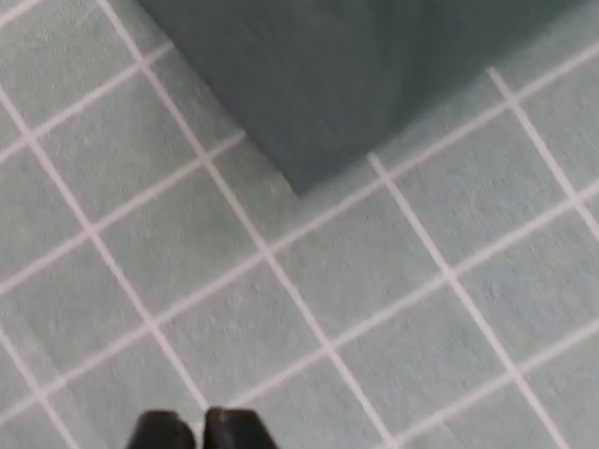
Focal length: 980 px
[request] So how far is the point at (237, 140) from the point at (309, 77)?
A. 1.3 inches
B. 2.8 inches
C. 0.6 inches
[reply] A.
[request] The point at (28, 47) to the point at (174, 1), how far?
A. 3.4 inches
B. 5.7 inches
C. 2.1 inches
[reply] C.
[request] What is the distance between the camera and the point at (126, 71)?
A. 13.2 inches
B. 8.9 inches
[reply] A.
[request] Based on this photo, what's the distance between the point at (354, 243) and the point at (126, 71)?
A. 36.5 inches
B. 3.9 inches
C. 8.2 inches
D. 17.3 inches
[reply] B.
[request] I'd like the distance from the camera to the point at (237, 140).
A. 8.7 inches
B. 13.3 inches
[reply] B.
